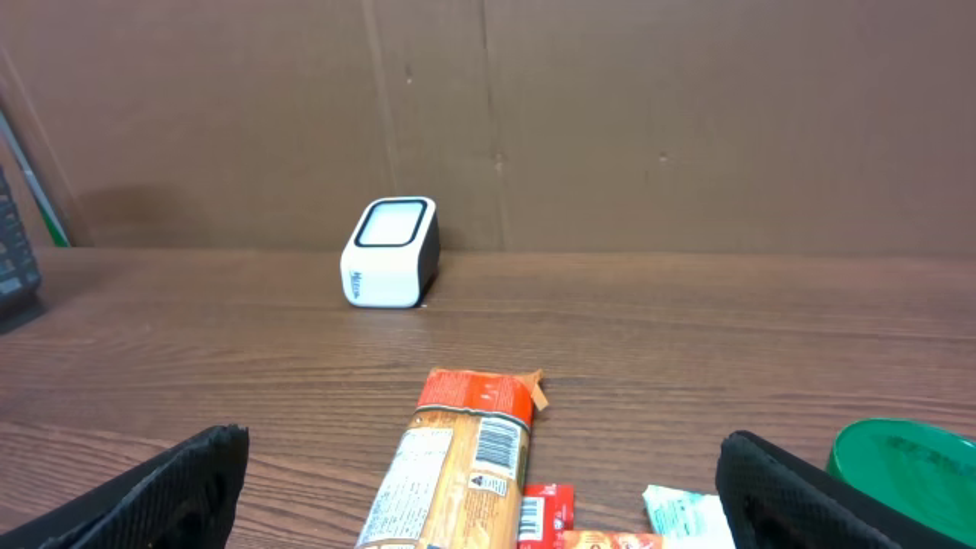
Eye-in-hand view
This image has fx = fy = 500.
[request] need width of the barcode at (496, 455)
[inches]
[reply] 1.0 inches, roughly.
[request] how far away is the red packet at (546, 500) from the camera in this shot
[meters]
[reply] About 0.292 meters from the camera.
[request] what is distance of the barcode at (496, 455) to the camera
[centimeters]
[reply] Depth: 30.0 centimeters.
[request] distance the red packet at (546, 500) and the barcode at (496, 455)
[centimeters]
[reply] 3.9 centimeters or so.
